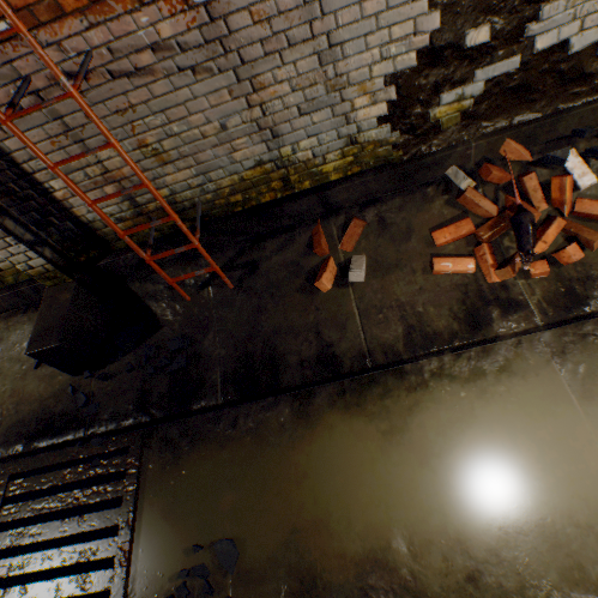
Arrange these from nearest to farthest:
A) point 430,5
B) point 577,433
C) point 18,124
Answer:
1. point 430,5
2. point 577,433
3. point 18,124

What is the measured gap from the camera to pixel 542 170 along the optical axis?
119 inches

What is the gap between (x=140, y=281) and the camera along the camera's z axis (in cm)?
370

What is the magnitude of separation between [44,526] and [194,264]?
242 centimetres

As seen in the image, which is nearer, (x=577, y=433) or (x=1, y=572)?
(x=577, y=433)

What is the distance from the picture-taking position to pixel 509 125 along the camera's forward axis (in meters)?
2.97

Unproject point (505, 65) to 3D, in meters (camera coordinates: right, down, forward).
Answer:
(1.43, -1.62, 2.58)

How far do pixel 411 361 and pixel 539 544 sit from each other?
1306 millimetres

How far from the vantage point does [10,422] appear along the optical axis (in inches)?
146

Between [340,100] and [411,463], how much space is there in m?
2.57

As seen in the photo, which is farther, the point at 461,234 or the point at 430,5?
the point at 461,234

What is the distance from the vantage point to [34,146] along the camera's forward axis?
2.23 metres

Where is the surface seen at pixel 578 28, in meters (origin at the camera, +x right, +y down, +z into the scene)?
(1.85, -1.80, 2.44)

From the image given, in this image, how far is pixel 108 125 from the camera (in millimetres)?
2655

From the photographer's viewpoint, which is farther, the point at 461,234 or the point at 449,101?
the point at 461,234

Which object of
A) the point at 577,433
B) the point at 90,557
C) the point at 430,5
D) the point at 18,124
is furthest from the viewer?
the point at 90,557

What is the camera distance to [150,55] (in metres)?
2.32

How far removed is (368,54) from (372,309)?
1815mm

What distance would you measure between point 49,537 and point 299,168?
352 centimetres

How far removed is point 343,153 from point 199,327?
1.96m

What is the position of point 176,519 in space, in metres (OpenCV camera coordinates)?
(-0.90, 1.63, 2.90)

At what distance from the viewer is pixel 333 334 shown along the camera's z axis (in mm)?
3132

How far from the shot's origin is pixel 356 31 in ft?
7.65
